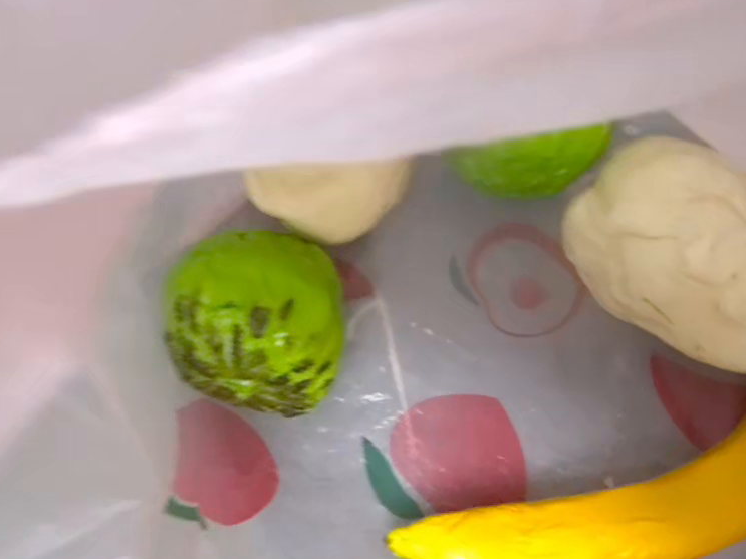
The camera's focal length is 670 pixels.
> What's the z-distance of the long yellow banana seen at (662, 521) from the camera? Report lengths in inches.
I'd estimate 9.2 in.
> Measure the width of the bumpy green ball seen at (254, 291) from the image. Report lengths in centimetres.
Probably around 6.5 cm.
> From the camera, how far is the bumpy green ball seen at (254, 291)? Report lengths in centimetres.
Its depth is about 23.7 cm.
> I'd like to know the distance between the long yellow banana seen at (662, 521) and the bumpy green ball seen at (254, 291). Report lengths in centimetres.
It comes to 16.0 cm.
